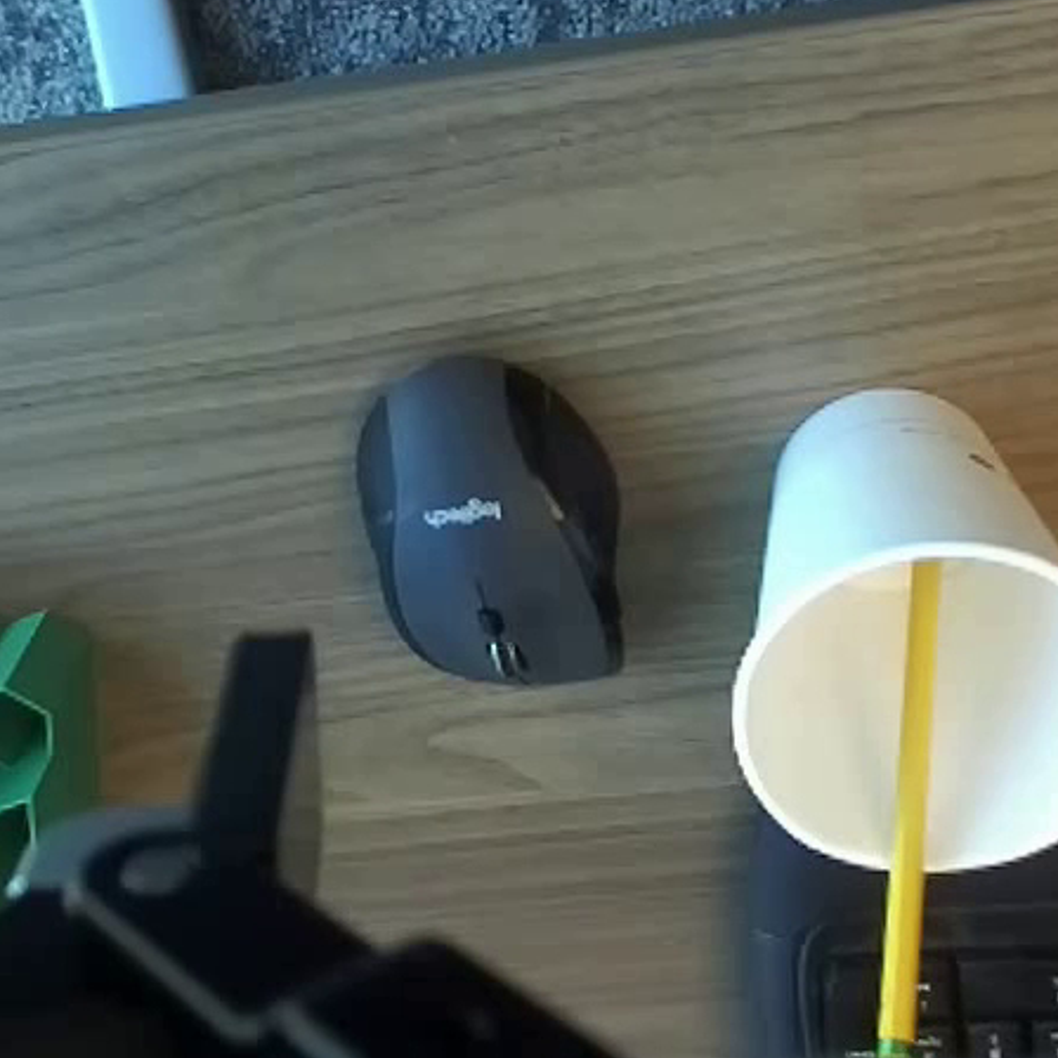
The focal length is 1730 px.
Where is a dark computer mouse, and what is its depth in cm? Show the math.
Pixel: (490, 494)
Edge pixels: (485, 359), (491, 680)
Apparent span = √((491 − 485)² + (680 − 359)²) = 321 px
Physical span ≈ 8.9 cm
Distance = focal length × physical span ÷ apparent span = 1730 × 8.9 ÷ 321 = 48.0 cm
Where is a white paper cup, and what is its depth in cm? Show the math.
Pixel: (898, 490)
Edge pixels: (744, 776), (1051, 540)
Apparent span = √((1051 − 744)² + (776 − 540)²) = 387 px
Physical span ≈ 8.6 cm
Distance = focal length × physical span ÷ apparent span = 1730 × 8.6 ÷ 387 = 38.4 cm
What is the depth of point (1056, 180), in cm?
43.6
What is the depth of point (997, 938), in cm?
51.2
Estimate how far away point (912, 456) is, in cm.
42.3
